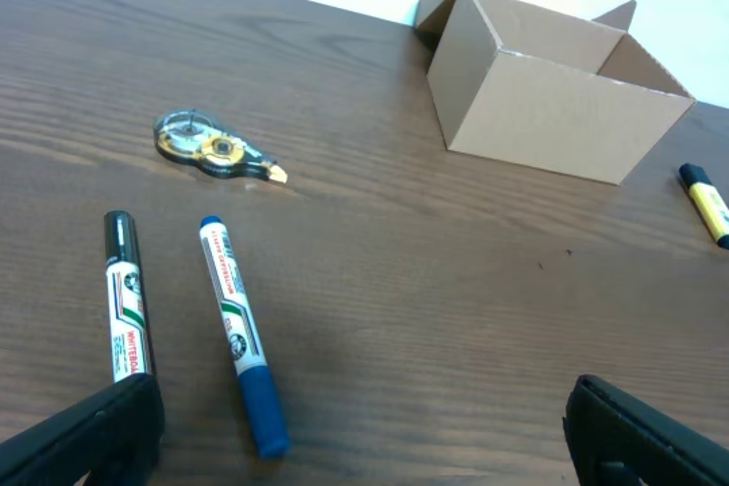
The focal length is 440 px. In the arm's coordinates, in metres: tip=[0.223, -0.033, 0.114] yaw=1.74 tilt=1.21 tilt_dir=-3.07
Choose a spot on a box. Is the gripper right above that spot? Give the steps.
Box: pixel (560, 101)
Where the gripper would land: below the picture
Gap right in the picture ≈ 0.184 m
Gap up in the picture ≈ 0.294 m
Picture right, in the arm's axes = (cos(yaw), sin(yaw)) = (cos(1.74), sin(1.74)) = (-0.168, 0.986)
Picture up, in the arm's axes = (-sin(yaw), cos(yaw)) = (-0.986, -0.168)
Move = gap right * picture right + gap up * picture up = 0.184 * (-0.168, 0.986) + 0.294 * (-0.986, -0.168) = (-0.321, 0.132) m
Target = tip + move = (0.223, -0.033) + (-0.321, 0.132) = (-0.098, 0.099) m
Length of the move = sqrt((-0.321)^2 + 0.132^2) = 0.347 m
Lined up (within 0.02 m)? 0.347 >= 0.02, so no
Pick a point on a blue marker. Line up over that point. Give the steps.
Blue marker: pixel (242, 335)
Where the gripper would land: below the picture
Gap right in the picture ≈ -0.030 m
Gap up in the picture ≈ 0.073 m
Picture right, in the arm's axes = (cos(yaw), sin(yaw)) = (cos(1.74), sin(1.74)) = (-0.168, 0.986)
Picture up, in the arm's axes = (-sin(yaw), cos(yaw)) = (-0.986, -0.168)
Move = gap right * picture right + gap up * picture up = -0.030 * (-0.168, 0.986) + 0.073 * (-0.986, -0.168) = (-0.067, -0.042) m
Target = tip + move = (0.223, -0.033) + (-0.067, -0.042) = (0.156, -0.075) m
Length of the move = sqrt((-0.067)^2 + (-0.042)^2) = 0.079 m
Lined up to begin with (within 0.02 m)? 0.079 >= 0.02, so no
